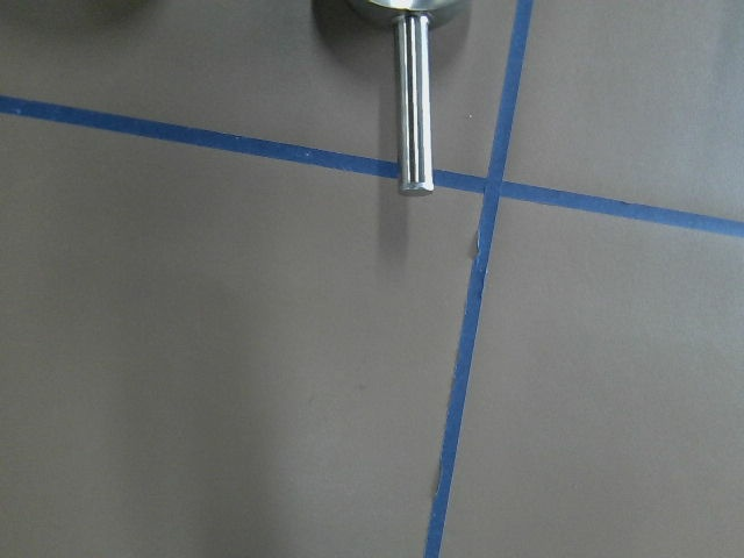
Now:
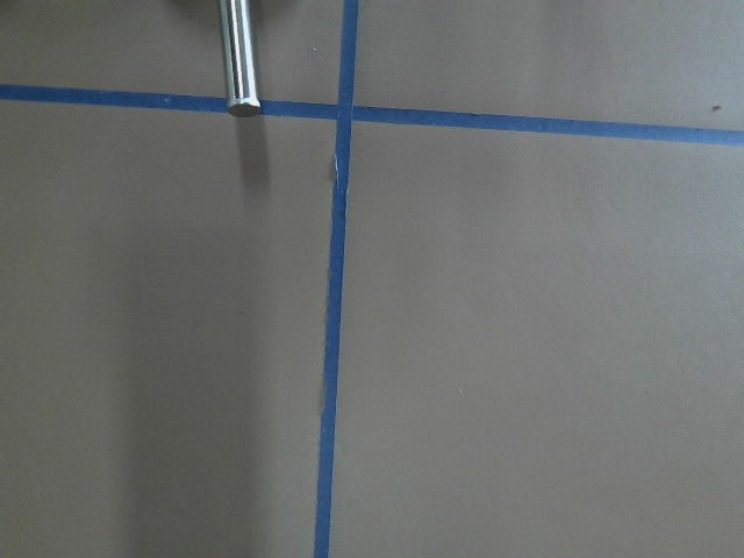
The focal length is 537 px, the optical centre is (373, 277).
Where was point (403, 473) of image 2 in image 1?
out of view
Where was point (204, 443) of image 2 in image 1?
[308, 520]
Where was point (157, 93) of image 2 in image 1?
[298, 145]
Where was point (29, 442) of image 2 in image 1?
[123, 505]
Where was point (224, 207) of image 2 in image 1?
[357, 275]
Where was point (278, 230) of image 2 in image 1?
[410, 305]
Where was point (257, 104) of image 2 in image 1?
[432, 188]
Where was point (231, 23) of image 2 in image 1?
[412, 96]
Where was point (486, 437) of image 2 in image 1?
[595, 534]
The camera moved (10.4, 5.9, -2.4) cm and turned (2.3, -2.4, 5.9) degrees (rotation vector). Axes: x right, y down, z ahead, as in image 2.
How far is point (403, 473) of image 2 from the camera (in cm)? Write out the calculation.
In image 1: out of view, so can't triangulate
Depth ~ 36.7 cm
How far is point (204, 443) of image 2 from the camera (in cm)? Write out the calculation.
In image 1: (308, 520)
Lens distortion: small
Corrected for the turn = (308, 520) rotated by (-2.3, 2.4, -5.9) degrees = (356, 550)
Disparity in x = 356 - 204 = 152 px
Pixels from centre = 356 - 373 = -17 px
Depth = (focal length * move right - pixels from centre * move ahead) / disparity = (537 * 10.4 - (-17) * (-2.4)) / 152 = (5584.8 - 40.8) / 152 = 5544 / 152 = 36.5 cm
